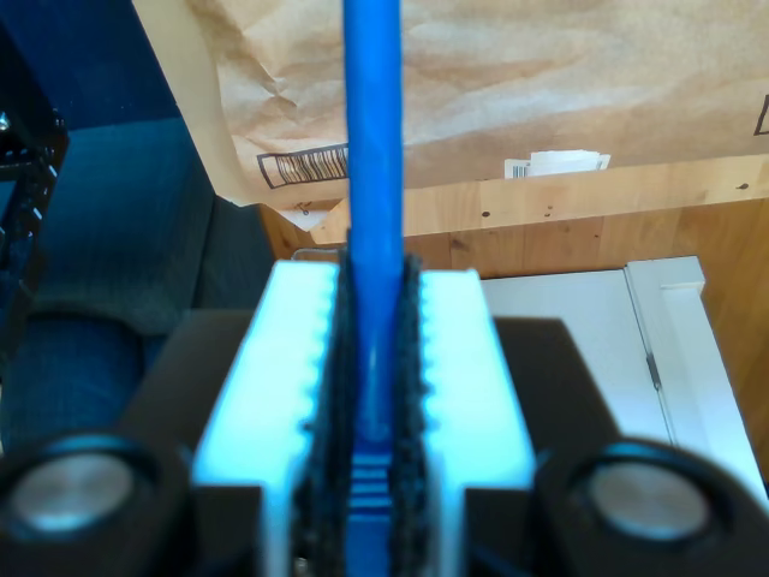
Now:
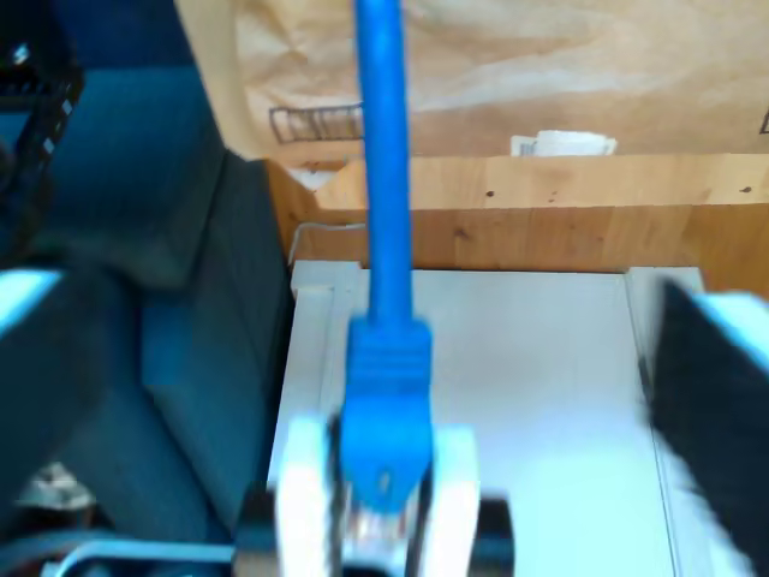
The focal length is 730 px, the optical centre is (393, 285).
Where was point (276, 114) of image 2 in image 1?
[265, 160]
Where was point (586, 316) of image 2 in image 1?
[589, 316]
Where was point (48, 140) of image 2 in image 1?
[36, 208]
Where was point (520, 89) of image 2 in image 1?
[510, 113]
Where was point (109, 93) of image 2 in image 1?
[92, 141]
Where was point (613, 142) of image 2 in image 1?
[606, 157]
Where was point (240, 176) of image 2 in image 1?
[231, 210]
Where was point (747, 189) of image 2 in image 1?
[744, 186]
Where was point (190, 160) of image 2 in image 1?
[179, 201]
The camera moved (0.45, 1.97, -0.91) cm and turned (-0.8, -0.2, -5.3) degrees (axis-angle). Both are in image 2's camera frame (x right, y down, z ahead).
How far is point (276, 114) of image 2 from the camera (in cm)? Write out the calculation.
Same point in image 1: (265, 160)
Lens distortion: small
Corrected for the turn = (265, 160) rotated by (0.8, 0.2, 5.3) degrees = (280, 138)
Shift in y = 138 - 114 = 24 px
Pixels from centre = 138 - 285 = -147 px
Depth = (focal length × move down - pixels from centre × move ahead) / shift = (730 × 1.97 - (-147) × (-0.91)) / 24 = (1438.1 - 133.77) / 24 = 1304.33 / 24 = 54.3 cm
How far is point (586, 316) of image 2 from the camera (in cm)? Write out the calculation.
Same point in image 1: (589, 316)
Lens distortion: small
Corrected for the turn = (589, 316) rotated by (0.8, 0.2, 5.3) degrees = (588, 324)
Shift in y = 324 - 316 = 8 px, too small to triangulate
Depth by eye ≈ 187.7 cm
